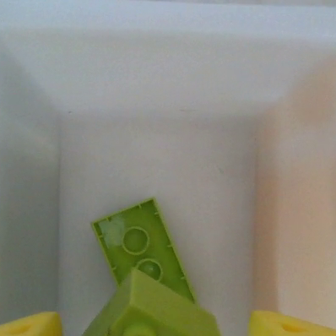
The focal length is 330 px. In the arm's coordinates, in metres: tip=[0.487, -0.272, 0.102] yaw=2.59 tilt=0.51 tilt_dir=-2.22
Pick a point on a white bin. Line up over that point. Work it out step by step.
White bin: at (13, 85)
Where the gripper would land: (154, 329)
Error right in the picture ≈ -0.044 m
Error up in the picture ≈ 0.075 m
Picture right, in the arm's axes = (cos(yaw), sin(yaw)) = (cos(2.59), sin(2.59)) = (-0.852, 0.524)
Picture up, in the arm's axes = (-sin(yaw), cos(yaw)) = (-0.524, -0.852)
Move = error right × picture right + error up × picture up = -0.044 × (-0.852, 0.524) + 0.075 × (-0.524, -0.852) = (-0.002, -0.087) m
Target = tip + move = (0.487, -0.272) + (-0.002, -0.087) = (0.485, -0.359) m
Distance to move = √((-0.002)² + (-0.087)²) = 0.087 m
Lined up already (within 0.02 m)? 0.087 ≥ 0.02, so no
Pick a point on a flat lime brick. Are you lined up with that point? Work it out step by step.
Flat lime brick: at (142, 247)
Where the gripper would land: (154, 329)
Error right in the picture ≈ -0.002 m
Error up in the picture ≈ 0.019 m
Picture right, in the arm's axes = (cos(yaw), sin(yaw)) = (cos(2.59), sin(2.59)) = (-0.852, 0.524)
Picture up, in the arm's axes = (-sin(yaw), cos(yaw)) = (-0.524, -0.852)
Move = error right × picture right + error up × picture up = -0.002 × (-0.852, 0.524) + 0.019 × (-0.524, -0.852) = (-0.008, -0.017) m
Target = tip + move = (0.487, -0.272) + (-0.008, -0.017) = (0.479, -0.289) m
Distance to move = √((-0.008)² + (-0.017)²) = 0.019 m
Lined up (within 0.02 m)? 0.019 < 0.02, so yes
